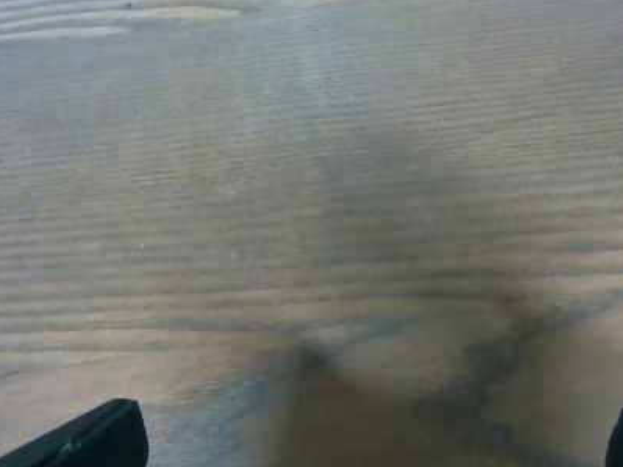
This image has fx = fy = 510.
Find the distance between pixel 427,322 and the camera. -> 183mm.
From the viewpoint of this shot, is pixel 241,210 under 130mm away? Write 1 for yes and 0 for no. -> 0
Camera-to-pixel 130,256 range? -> 218mm.
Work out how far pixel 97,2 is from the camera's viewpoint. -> 304mm.
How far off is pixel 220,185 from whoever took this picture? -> 228mm.
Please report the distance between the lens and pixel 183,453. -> 177mm.
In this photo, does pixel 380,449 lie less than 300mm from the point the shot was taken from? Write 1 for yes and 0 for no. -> 1
